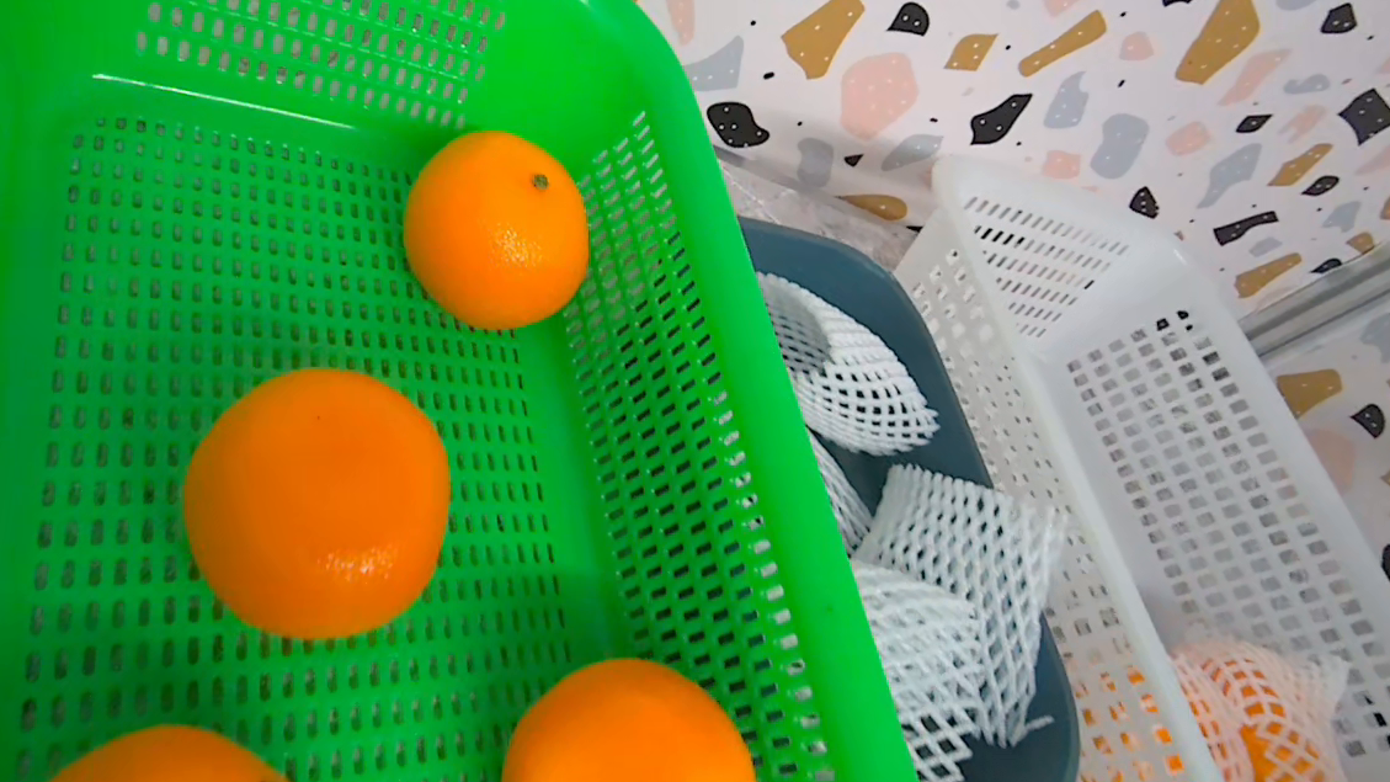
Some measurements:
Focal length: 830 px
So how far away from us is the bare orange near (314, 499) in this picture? Roughly 22.0 centimeters
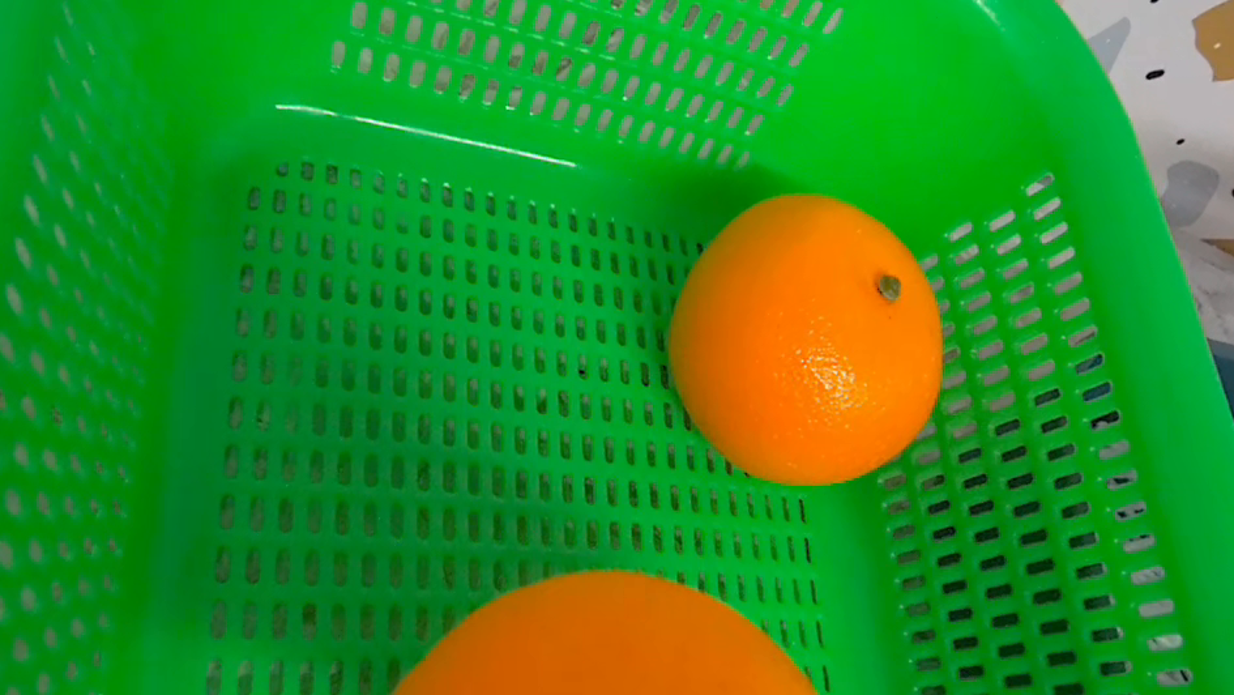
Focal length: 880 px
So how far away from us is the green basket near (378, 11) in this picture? Roughly 22.0 centimeters
